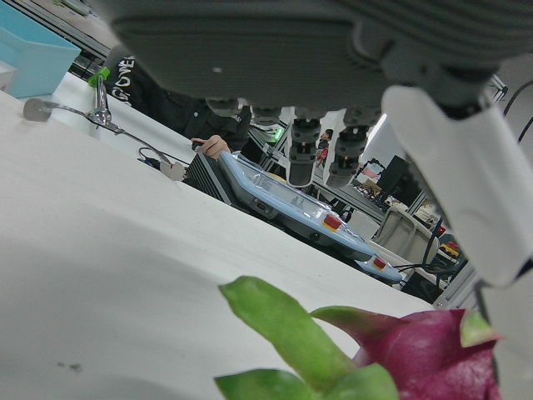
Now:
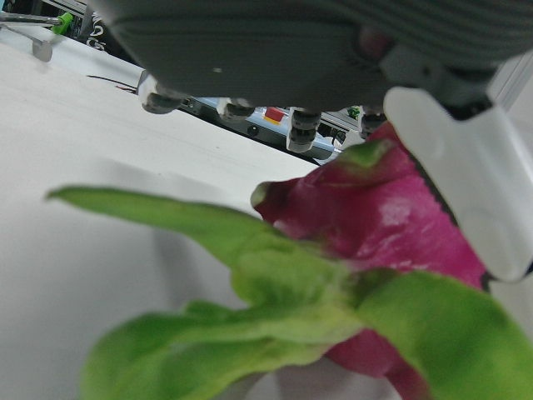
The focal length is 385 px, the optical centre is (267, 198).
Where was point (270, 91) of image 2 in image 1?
on the gripper
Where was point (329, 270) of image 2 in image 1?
out of view
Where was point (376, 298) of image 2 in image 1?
out of view
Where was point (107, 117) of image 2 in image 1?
[252, 259]
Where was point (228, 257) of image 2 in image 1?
out of view
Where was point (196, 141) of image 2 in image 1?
[307, 274]
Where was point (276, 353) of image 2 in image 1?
out of view
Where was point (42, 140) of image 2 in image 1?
hidden
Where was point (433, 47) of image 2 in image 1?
on the gripper
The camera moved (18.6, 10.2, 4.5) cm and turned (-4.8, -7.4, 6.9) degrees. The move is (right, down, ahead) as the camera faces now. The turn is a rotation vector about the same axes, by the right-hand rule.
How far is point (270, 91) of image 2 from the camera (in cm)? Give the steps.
Match in image 1: it moves with the camera, so can't triangulate
Depth: about 9.9 cm
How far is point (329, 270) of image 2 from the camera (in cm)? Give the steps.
Match in image 1: out of view, so can't triangulate
Depth: about 10.9 cm
